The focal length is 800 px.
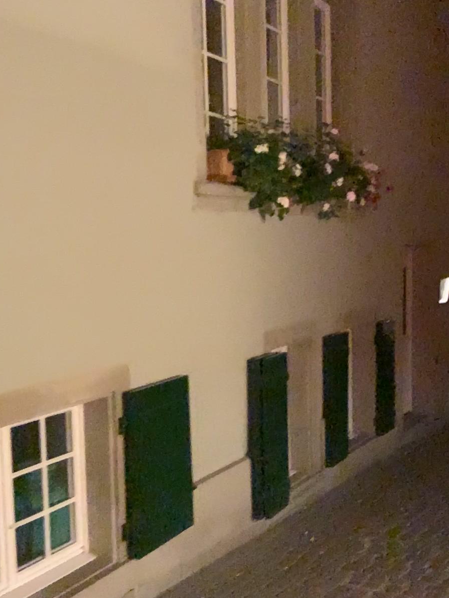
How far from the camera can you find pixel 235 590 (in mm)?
4188

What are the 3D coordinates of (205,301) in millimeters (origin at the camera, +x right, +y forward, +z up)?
(-111, 4688, -10)

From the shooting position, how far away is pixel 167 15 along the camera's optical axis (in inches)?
169

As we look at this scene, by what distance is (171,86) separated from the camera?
4.33 meters

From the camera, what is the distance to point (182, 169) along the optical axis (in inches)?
175

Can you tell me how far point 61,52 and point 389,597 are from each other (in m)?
3.06

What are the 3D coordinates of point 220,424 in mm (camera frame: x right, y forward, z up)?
(-25, 4915, -770)

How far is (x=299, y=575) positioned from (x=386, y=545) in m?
0.67

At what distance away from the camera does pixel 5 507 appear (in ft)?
11.7

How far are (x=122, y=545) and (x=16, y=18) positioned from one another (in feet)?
8.16

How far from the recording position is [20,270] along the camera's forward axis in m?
3.38

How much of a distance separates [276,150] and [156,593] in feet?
8.53

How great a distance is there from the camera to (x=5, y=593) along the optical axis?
11.5 ft

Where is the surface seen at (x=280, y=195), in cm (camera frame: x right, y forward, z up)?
(33, 476, 62)

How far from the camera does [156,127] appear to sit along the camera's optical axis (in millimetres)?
4205

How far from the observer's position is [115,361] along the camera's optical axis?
398 centimetres

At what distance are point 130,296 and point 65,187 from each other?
2.29 feet
